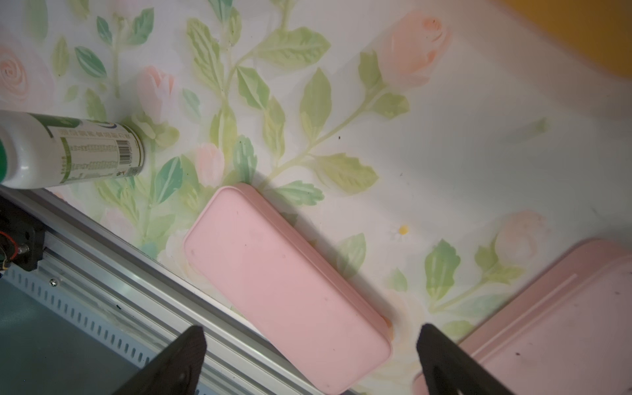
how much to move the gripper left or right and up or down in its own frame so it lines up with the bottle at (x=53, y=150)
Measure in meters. left: 0.180, then up: 0.052
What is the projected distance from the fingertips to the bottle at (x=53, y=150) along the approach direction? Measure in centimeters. 9.0
